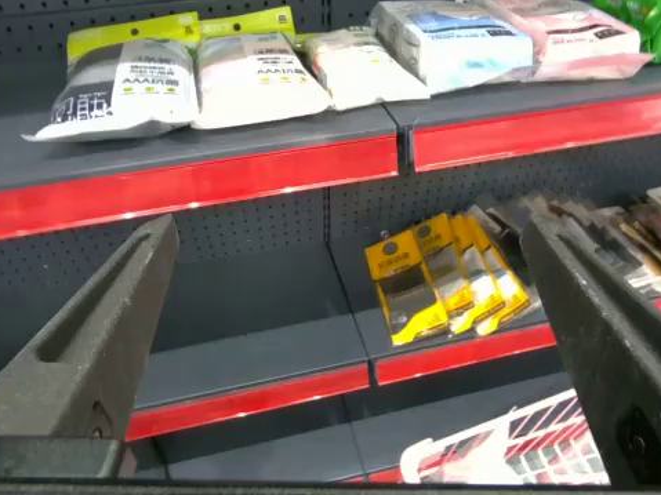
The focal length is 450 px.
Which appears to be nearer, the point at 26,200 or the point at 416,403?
the point at 26,200

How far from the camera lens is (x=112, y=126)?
37.4cm

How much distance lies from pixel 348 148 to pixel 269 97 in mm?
87

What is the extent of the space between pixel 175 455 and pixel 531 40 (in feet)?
3.336

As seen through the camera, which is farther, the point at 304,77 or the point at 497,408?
the point at 497,408

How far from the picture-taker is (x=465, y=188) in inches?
35.78

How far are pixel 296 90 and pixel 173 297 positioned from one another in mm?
517

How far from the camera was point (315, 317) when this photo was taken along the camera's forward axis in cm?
77.2

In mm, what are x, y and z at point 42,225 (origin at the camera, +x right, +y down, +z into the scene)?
(-246, -19, 370)

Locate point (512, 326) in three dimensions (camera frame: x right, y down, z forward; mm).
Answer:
(296, 129, 746)

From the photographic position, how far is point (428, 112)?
42.5 centimetres

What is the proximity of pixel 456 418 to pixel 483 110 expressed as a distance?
0.841m

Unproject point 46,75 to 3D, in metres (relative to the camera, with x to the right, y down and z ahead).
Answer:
(-0.349, -0.211, 0.530)

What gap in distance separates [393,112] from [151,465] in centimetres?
90.9

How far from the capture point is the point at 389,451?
1.013 meters

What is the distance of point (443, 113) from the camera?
0.422m

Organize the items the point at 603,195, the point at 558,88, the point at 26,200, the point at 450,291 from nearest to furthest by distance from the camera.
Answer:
1. the point at 26,200
2. the point at 558,88
3. the point at 450,291
4. the point at 603,195

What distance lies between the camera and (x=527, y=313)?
2.465 feet

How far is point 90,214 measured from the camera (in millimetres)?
375

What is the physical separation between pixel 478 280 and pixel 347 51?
0.444 metres

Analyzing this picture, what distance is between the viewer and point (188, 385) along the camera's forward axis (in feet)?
2.245

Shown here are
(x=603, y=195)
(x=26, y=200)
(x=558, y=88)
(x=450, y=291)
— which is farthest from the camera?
(x=603, y=195)
